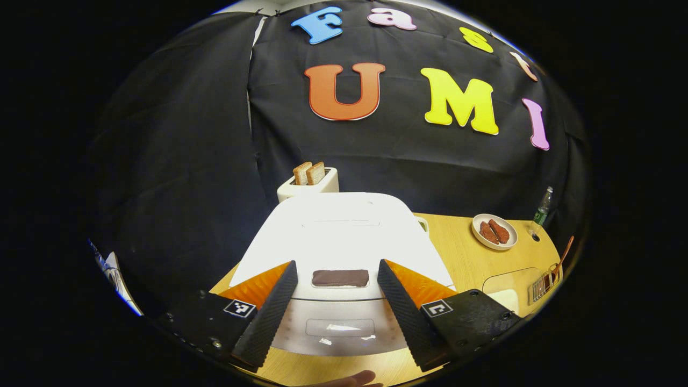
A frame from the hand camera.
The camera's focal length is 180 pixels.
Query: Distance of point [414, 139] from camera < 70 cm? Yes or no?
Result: Yes
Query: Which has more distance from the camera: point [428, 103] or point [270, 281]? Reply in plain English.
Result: Point [428, 103].
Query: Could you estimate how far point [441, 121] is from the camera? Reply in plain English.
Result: The depth is 48.5 cm.
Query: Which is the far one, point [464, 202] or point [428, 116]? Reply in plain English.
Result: The more distant is point [464, 202].
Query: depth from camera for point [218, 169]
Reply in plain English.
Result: I'd estimate 51.5 cm.
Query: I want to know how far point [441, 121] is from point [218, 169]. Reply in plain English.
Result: ~84.1 cm
